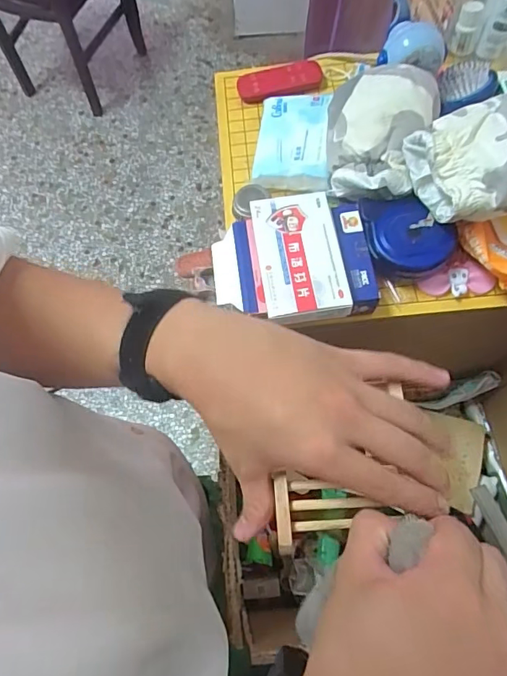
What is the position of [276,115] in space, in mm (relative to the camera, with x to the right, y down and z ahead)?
(26, -263, 573)

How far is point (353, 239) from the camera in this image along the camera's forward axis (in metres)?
0.482

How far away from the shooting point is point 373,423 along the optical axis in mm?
269

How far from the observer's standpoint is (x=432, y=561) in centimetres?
22.4

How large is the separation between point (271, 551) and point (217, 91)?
0.595m

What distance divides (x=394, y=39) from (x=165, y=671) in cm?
61.2

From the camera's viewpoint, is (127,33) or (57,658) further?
(127,33)

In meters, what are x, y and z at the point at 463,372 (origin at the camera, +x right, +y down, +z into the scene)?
(0.301, 0.050, 0.705)

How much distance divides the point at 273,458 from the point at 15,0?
156.0 centimetres

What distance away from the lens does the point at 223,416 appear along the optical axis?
27.1cm

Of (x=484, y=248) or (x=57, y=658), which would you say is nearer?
(x=57, y=658)

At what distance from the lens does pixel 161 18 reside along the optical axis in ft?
6.286

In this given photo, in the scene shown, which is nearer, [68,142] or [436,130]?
[436,130]

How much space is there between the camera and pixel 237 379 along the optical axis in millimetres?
264

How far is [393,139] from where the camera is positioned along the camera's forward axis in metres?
0.467

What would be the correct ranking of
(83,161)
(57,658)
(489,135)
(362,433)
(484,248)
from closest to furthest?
(57,658) → (362,433) → (489,135) → (484,248) → (83,161)

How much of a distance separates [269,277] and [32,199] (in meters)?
1.415

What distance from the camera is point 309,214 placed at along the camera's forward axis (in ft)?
1.552

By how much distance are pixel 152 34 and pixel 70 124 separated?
0.565 meters

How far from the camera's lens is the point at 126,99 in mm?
1782

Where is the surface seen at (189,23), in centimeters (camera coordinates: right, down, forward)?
(-22.9, -111.9, 171.1)

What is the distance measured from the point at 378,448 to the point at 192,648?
19.4 centimetres

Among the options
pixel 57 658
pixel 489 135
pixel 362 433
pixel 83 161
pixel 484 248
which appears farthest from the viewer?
pixel 83 161
